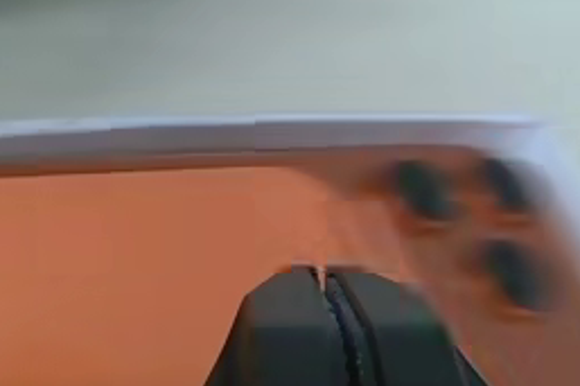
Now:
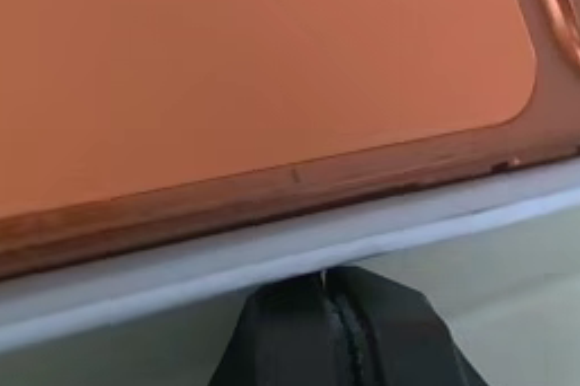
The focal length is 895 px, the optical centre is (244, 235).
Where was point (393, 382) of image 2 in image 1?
on the gripper
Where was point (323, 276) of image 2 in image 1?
on the gripper
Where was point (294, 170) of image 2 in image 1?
out of view
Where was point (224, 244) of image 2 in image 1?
out of view
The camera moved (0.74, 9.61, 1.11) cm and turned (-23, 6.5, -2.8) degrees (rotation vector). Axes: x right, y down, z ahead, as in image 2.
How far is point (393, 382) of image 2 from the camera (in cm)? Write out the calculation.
Match in image 1: it moves with the camera, so can't triangulate
Depth by eye ~ 7.2 cm
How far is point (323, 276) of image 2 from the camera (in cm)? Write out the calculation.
Match in image 1: it moves with the camera, so can't triangulate
Depth by eye ~ 9.0 cm
